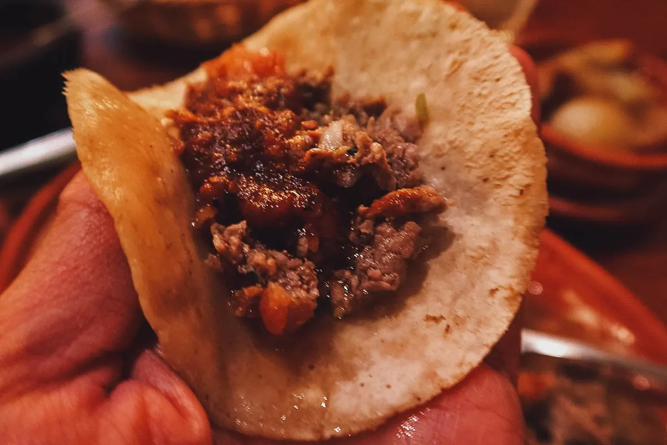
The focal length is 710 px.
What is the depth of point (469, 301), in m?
0.17
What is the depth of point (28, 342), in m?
0.16
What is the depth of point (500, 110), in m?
0.17
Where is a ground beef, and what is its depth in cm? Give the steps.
Location: (301, 187)
Edge pixels: (211, 63), (376, 293)
Apparent span = sqrt((376 - 211)**2 + (293 - 63)**2) = 283 px
True span ~ 7.0 cm
Distance = focal length * true span / apparent span = 710 * 7.0 / 283 = 17.6 cm
